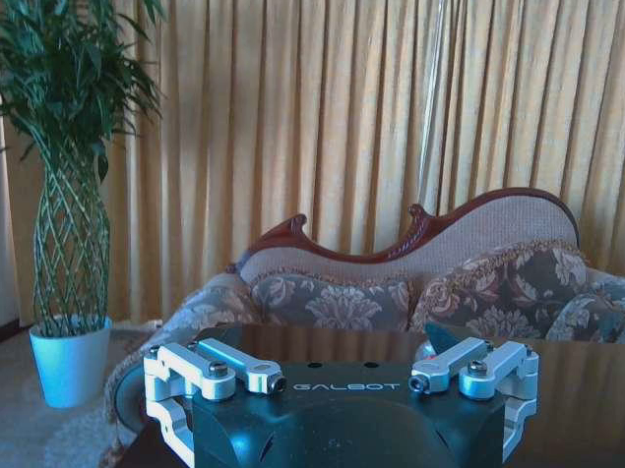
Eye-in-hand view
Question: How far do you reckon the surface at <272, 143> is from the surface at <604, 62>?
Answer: About 6.7 ft.

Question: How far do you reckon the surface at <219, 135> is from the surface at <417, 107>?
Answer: About 3.9 ft.

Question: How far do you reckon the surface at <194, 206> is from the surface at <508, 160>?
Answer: About 6.5 ft.

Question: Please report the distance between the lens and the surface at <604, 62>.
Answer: That's 7.5 ft.

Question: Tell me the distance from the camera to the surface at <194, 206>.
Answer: Estimated at 7.9 ft.

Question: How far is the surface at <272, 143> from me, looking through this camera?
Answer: It's 7.7 ft away.

